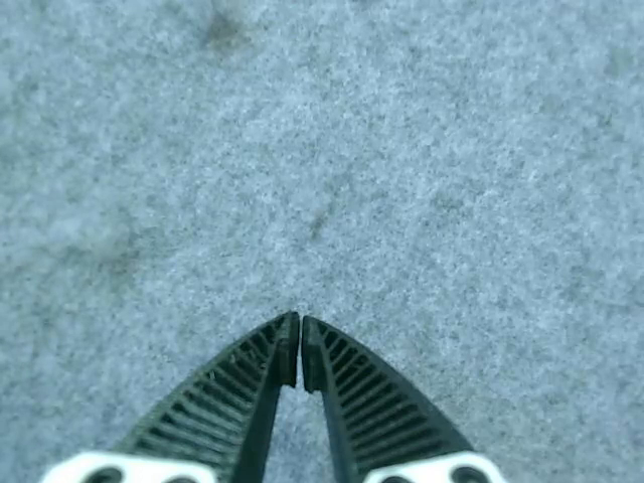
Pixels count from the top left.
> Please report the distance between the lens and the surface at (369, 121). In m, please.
Approximately 0.155 meters.
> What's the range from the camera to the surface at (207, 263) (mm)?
Roughly 145 millimeters.
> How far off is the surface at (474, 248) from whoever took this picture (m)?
It's 0.145 meters away.
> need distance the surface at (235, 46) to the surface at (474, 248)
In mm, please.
108 millimeters
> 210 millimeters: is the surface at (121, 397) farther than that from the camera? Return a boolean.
false
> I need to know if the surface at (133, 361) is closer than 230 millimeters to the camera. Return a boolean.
true
